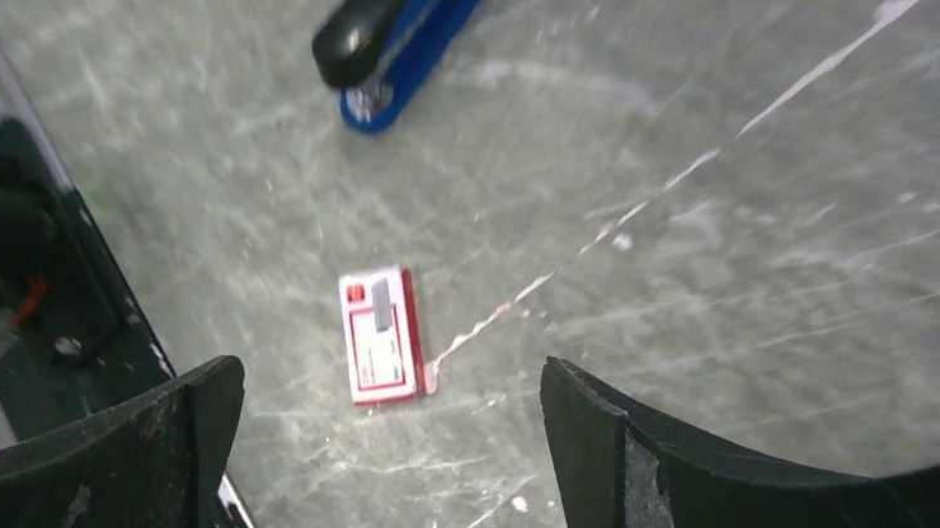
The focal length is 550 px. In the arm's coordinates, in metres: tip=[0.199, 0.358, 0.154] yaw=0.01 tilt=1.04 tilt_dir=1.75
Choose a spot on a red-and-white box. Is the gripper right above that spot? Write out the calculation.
Red-and-white box: at (384, 354)
Going straight down, the gripper lands at: (478, 378)
Offset right in the picture ≈ -0.048 m
Offset up in the picture ≈ 0.012 m
Picture right, in the arm's axes = (cos(yaw), sin(yaw)) = (cos(0.01), sin(0.01)) = (1.000, 0.010)
Picture up, in the arm's axes = (-sin(yaw), cos(yaw)) = (-0.010, 1.000)
Move = offset right × picture right + offset up × picture up = -0.048 × (1.000, 0.010) + 0.012 × (-0.010, 1.000) = (-0.048, 0.012) m
Goal = tip + move = (0.199, 0.358) + (-0.048, 0.012) = (0.151, 0.370) m
Length of the move = √((-0.048)² + 0.012²) = 0.049 m
Lined up (within 0.02 m)? 0.049 ≥ 0.02, so no
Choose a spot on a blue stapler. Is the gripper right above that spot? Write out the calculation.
Blue stapler: at (380, 43)
Going straight down, the gripper lands at: (478, 378)
Offset right in the picture ≈ -0.038 m
Offset up in the picture ≈ 0.165 m
Picture right, in the arm's axes = (cos(yaw), sin(yaw)) = (cos(0.01), sin(0.01)) = (1.000, 0.010)
Picture up, in the arm's axes = (-sin(yaw), cos(yaw)) = (-0.010, 1.000)
Move = offset right × picture right + offset up × picture up = -0.038 × (1.000, 0.010) + 0.165 × (-0.010, 1.000) = (-0.040, 0.165) m
Goal = tip + move = (0.199, 0.358) + (-0.040, 0.165) = (0.159, 0.523) m
Length of the move = √((-0.040)² + 0.165²) = 0.170 m
Lined up (within 0.02 m)? 0.170 ≥ 0.02, so no
